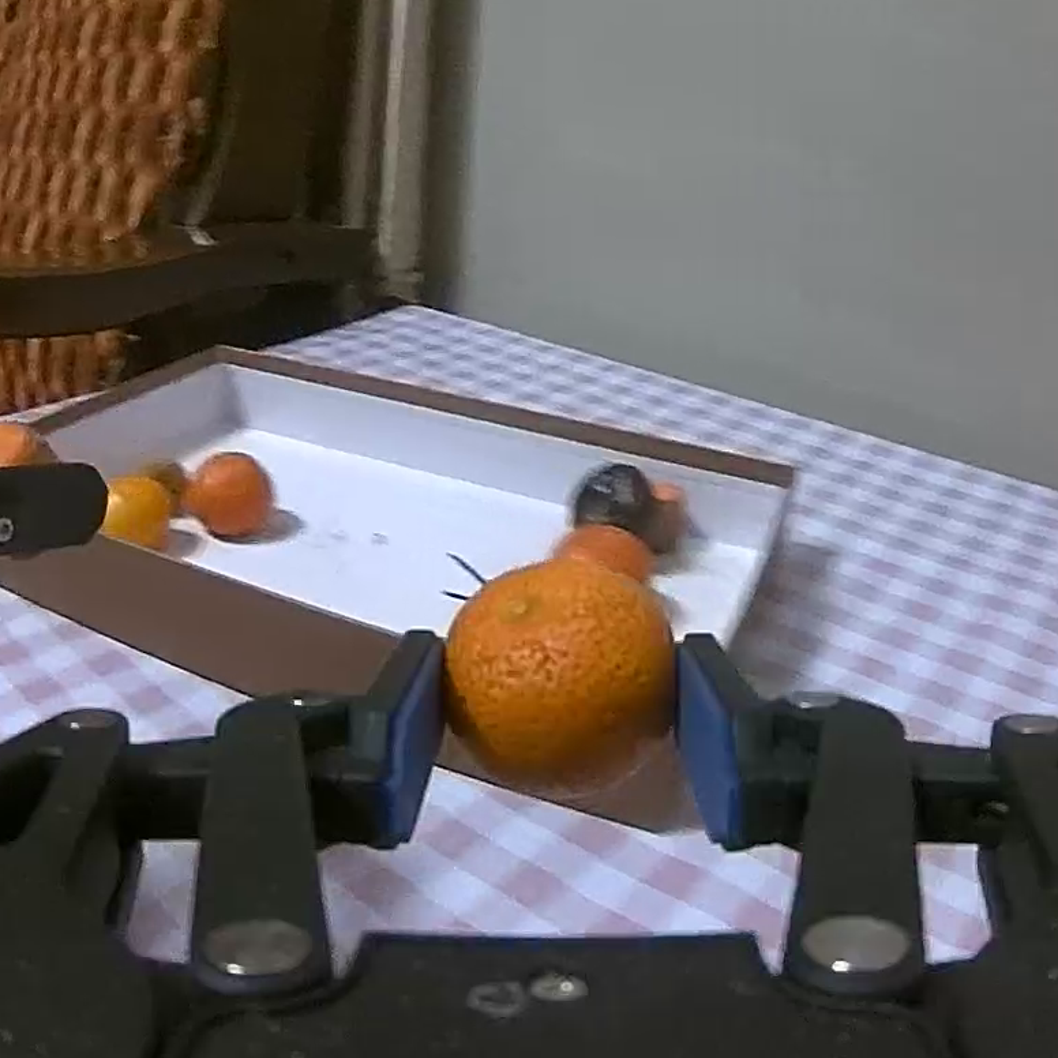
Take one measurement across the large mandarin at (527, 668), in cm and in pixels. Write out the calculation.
Physical span ≈ 3.0 cm
Opposite edges: (446, 668), (672, 668)
Apparent span = 672 - 446 = 226 px
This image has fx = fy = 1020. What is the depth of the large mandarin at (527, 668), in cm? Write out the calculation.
Depth = focal length × physical span / apparent span = 1020 × 3.0 / 226 = 13.5 cm
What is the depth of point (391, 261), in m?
0.882
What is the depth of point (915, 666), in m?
0.390
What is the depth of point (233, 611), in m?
0.325
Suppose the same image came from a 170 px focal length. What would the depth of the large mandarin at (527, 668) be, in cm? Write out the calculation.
Depth = focal length × physical span / apparent span = 170 × 3.0 / 226 = 2.3 cm
